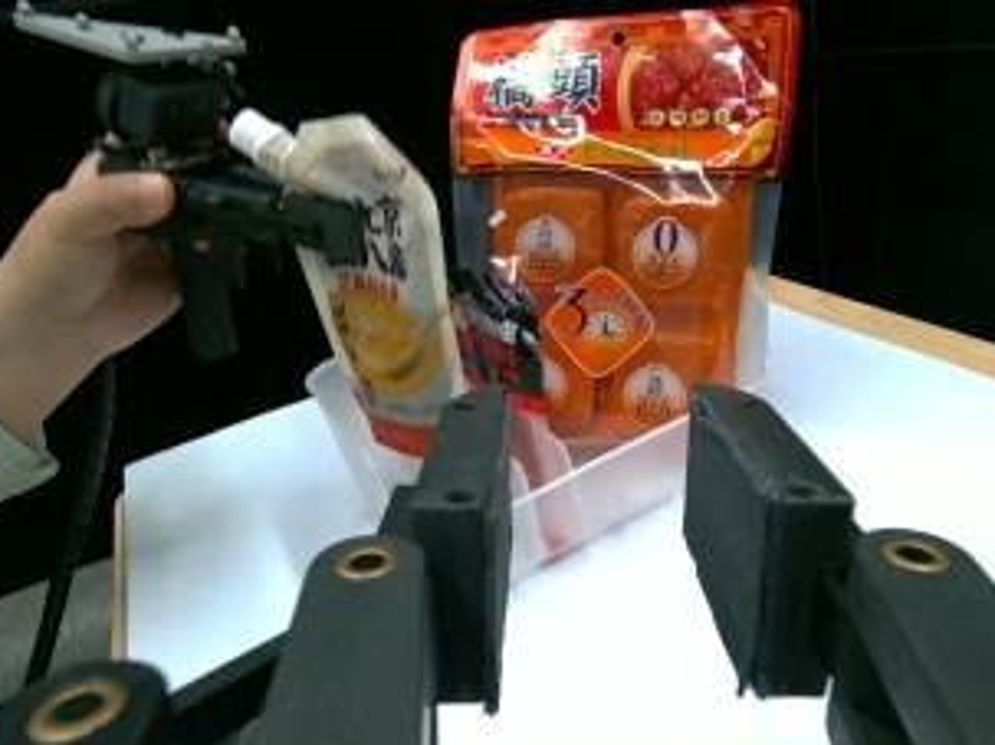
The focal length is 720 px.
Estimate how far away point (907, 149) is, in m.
1.522
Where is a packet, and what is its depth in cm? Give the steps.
Pixel: (622, 113)
Edge pixels: (458, 233), (773, 233)
Apparent span = 773 − 458 = 315 px
Real span ≈ 17.8 cm
Distance from the camera = focal length × real span ÷ apparent span = 720 × 17.8 ÷ 315 = 40.7 cm
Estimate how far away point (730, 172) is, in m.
0.376
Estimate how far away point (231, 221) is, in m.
0.320
